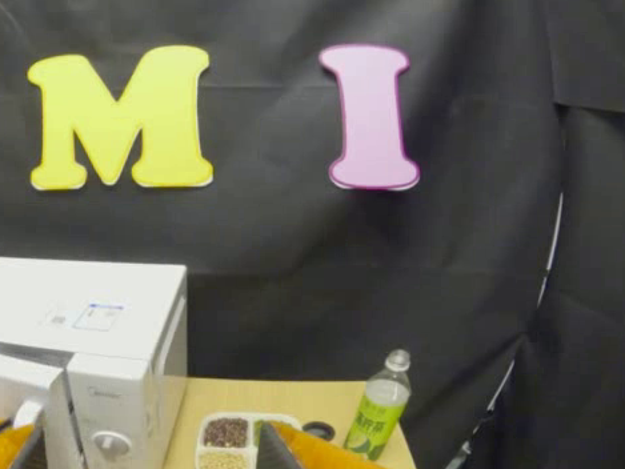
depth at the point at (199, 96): 73.0 centimetres
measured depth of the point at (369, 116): 75.9 centimetres
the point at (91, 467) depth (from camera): 37.5 centimetres
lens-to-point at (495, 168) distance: 82.3 centimetres
